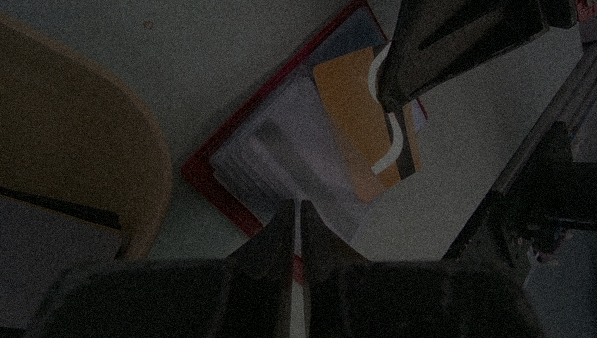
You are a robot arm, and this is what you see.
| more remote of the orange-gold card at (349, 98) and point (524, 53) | point (524, 53) |
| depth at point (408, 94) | 0.170 m |
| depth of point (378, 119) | 0.179 m |
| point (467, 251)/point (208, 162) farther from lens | point (467, 251) |
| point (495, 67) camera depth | 0.299 m |
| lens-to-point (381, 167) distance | 0.187 m |
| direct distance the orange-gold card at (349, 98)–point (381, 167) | 0.049 m |
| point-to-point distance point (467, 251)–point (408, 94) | 0.187 m |
